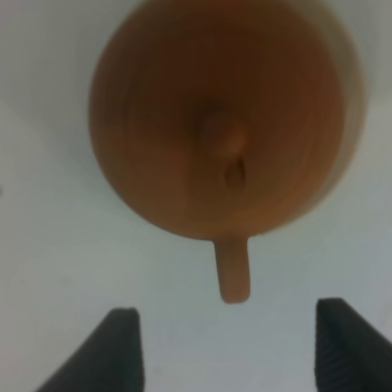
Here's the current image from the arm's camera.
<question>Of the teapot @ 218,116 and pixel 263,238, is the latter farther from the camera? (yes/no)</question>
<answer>yes</answer>
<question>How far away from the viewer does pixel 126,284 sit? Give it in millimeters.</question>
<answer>246 mm</answer>
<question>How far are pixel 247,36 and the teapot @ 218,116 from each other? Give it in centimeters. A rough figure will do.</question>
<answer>3 cm</answer>
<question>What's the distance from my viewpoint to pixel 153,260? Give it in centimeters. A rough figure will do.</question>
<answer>24 cm</answer>
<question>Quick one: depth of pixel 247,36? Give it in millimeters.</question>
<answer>205 mm</answer>
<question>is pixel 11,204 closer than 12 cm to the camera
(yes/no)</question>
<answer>no</answer>
